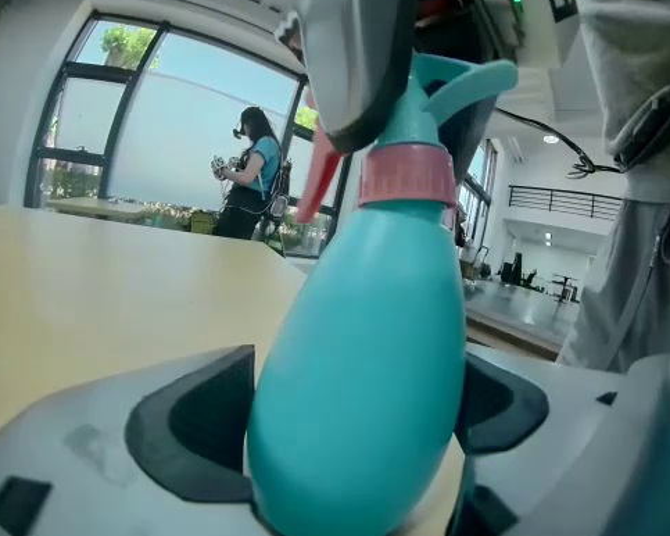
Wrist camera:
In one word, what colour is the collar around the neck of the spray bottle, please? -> Pink
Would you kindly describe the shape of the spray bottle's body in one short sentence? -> It is rounded and bulbous, narrowing towards the neck.
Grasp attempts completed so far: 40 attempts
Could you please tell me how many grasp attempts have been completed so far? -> 40 attempts
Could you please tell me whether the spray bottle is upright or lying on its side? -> Upright
Report the depth value at the surface at (291,245). Answer in centimetres. Number only. -> 273
